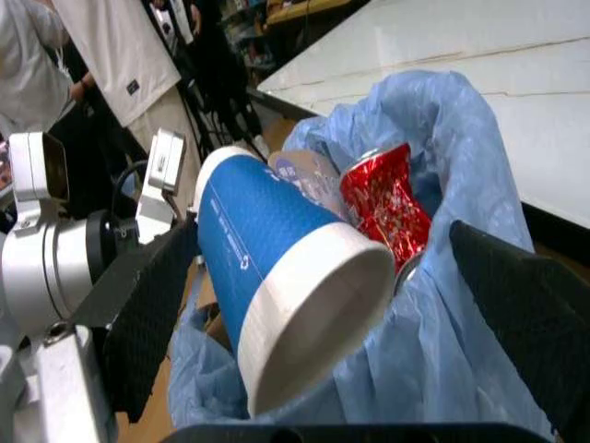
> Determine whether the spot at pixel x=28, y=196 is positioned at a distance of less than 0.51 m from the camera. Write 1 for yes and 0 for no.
1
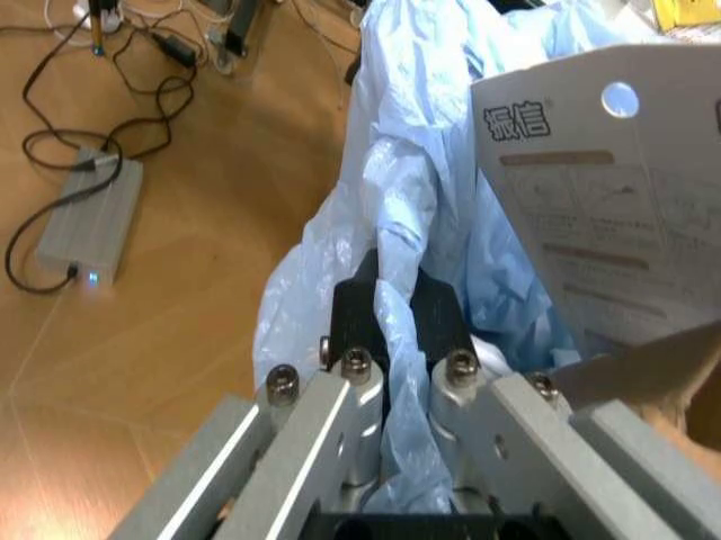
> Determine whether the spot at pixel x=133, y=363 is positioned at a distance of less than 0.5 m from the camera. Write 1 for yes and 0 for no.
0
